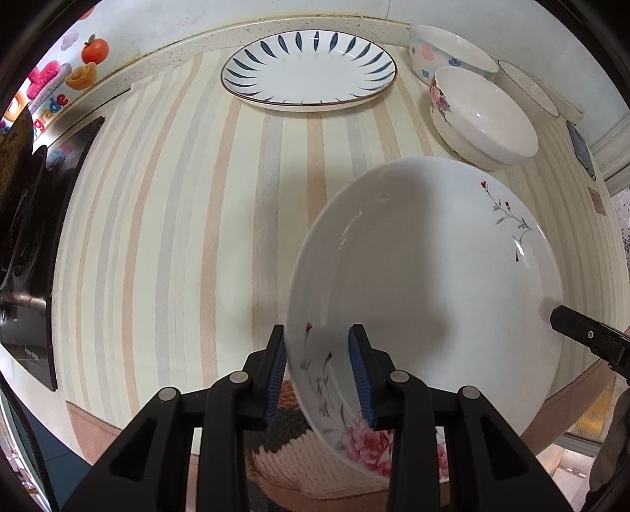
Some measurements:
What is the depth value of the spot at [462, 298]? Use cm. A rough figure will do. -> 14 cm
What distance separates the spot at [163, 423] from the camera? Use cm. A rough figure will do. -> 5 cm
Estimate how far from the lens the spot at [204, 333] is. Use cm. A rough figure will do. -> 14 cm
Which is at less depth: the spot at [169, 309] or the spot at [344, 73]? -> The spot at [169, 309]
